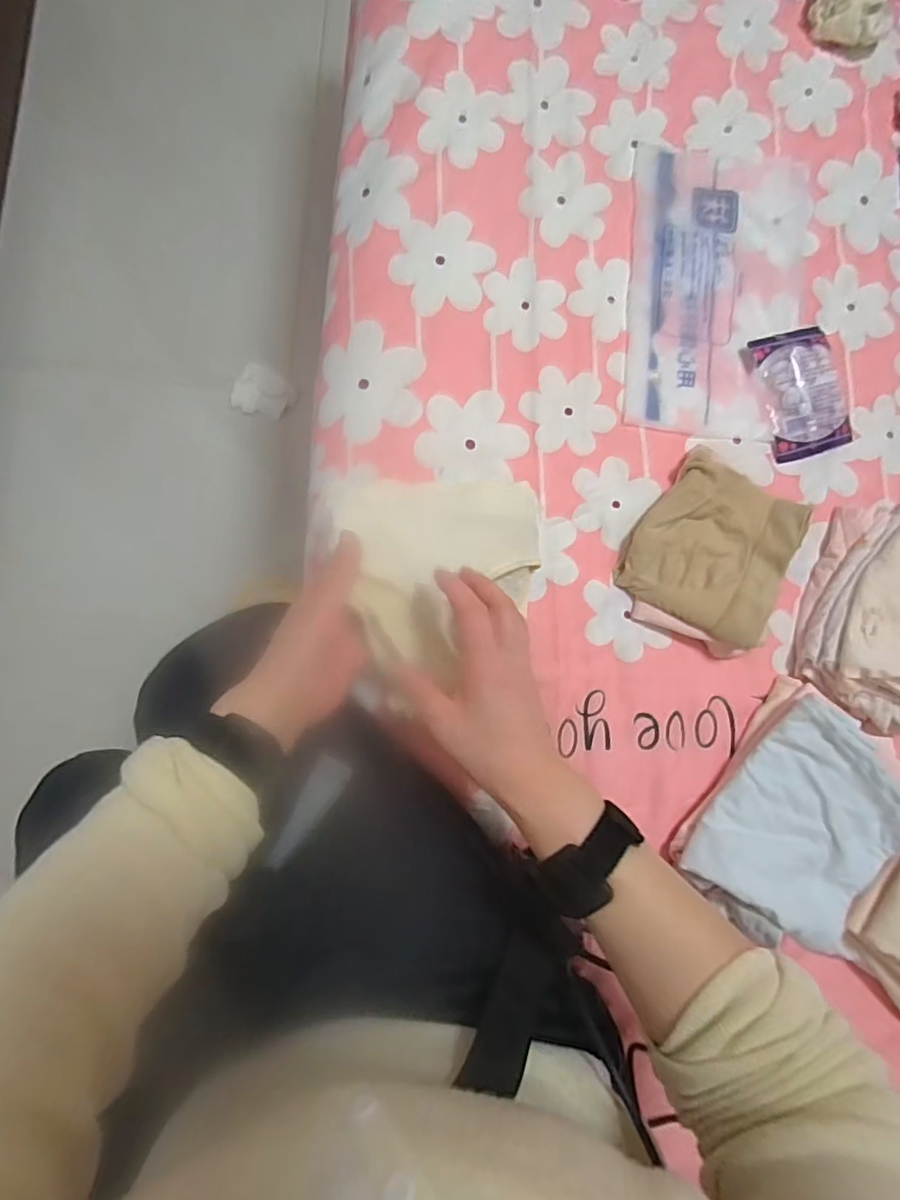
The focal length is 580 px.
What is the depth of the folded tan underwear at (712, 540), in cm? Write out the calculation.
Edges: (707, 449), (634, 621)
True size ≈ 15.7 cm
Size in pixels = √((707 − 634)² + (621 − 449)²) = 187 px
Distance = focal length × true size / size in pixels = 580 × 15.7 / 187 = 48.7 cm
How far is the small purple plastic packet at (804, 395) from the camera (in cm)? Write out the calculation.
Edges: (778, 334), (817, 455)
True size ≈ 11.4 cm
Size in pixels = √((817 − 778)² + (455 − 334)²) = 127 px
Distance = focal length × true size / size in pixels = 580 × 11.4 / 127 = 52.1 cm
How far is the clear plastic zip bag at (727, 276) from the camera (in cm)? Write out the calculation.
Edges: (724, 160), (693, 435)
True size ≈ 25.1 cm
Size in pixels = √((724 − 693)² + (435 − 160)²) = 277 px
Distance = focal length × true size / size in pixels = 580 × 25.1 / 277 = 52.6 cm
